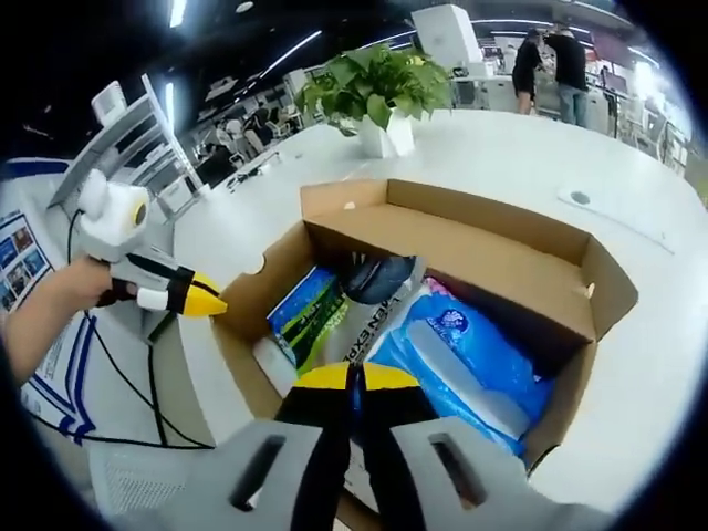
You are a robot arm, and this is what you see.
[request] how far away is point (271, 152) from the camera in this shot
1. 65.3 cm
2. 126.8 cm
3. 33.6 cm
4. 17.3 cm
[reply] 2
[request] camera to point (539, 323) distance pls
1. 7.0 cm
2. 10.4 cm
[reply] 2
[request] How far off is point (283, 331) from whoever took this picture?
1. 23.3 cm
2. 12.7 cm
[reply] 1
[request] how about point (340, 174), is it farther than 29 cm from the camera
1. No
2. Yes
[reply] 2
